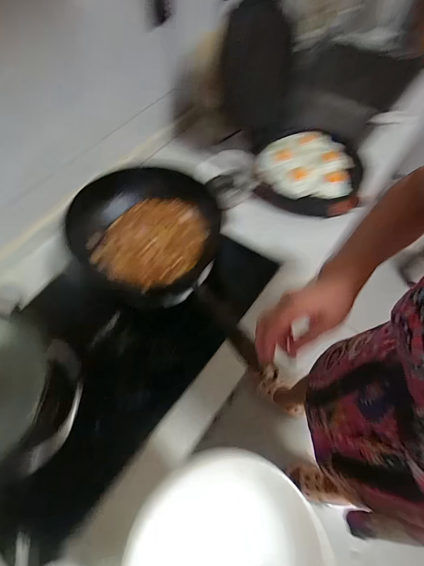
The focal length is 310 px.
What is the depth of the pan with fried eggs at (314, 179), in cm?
83.9
